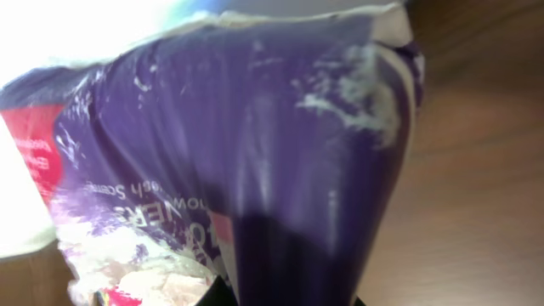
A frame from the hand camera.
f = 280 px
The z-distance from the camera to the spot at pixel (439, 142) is 20.3cm.
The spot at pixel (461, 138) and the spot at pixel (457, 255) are 8.2cm apart.
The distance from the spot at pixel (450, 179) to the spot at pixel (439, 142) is 2.8cm.
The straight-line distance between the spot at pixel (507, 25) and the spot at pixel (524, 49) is 2.0cm.
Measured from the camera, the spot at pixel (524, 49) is 17.8cm away.
